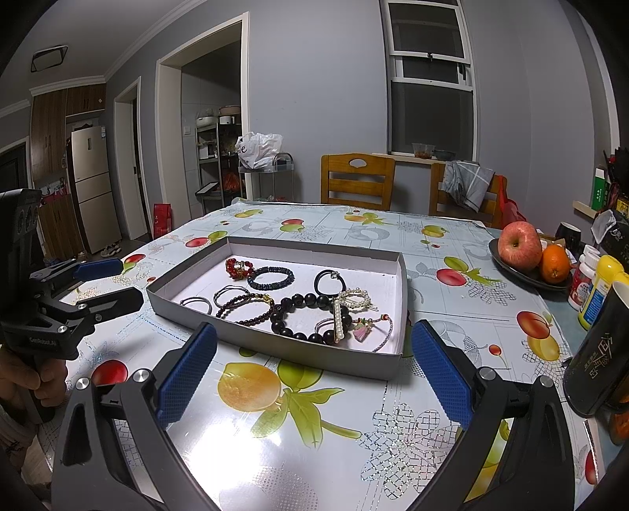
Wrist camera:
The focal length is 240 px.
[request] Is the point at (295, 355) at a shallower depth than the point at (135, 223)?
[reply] yep
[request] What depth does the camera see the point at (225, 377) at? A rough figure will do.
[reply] The camera is 0.19 meters from the point at (225, 377).
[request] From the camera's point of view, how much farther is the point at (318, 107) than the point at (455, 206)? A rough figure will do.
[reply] Approximately 0.19 meters.
